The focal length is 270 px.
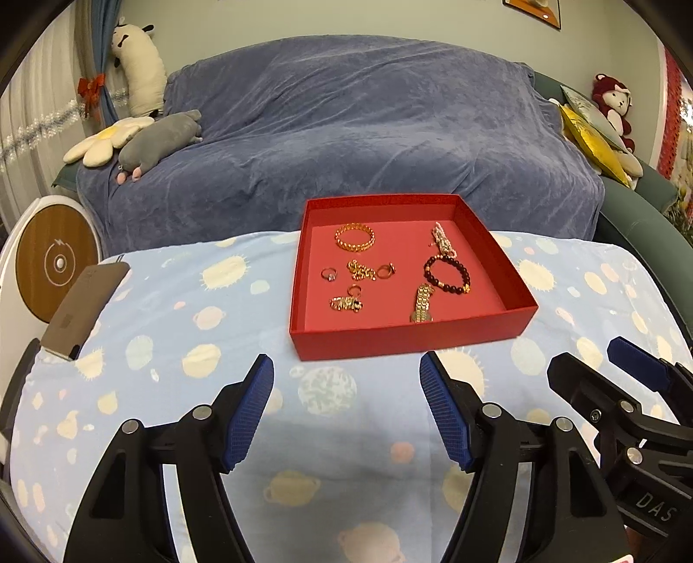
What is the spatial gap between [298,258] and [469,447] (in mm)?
256

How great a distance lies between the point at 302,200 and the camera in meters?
0.771

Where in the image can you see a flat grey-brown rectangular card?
[87, 310]

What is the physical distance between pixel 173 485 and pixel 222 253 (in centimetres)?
31.3

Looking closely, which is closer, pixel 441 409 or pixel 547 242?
pixel 441 409

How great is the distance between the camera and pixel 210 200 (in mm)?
756

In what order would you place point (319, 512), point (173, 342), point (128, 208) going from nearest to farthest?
point (319, 512) < point (173, 342) < point (128, 208)

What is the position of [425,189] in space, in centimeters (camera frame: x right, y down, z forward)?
(23.4, -30.8, 74.9)

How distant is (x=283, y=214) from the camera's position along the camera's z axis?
0.793 m

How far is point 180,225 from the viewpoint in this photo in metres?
0.791

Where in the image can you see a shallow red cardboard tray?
[407,336]

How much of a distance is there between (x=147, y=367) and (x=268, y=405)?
0.521 ft

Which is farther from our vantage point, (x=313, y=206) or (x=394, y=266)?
(x=313, y=206)

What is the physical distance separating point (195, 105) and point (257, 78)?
1.177 ft

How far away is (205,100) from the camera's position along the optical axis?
97.5cm

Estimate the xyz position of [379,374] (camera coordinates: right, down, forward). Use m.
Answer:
(0.029, 0.077, 0.239)

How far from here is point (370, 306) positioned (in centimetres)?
29.8

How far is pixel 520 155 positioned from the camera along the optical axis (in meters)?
0.743

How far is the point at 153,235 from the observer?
2.621 ft
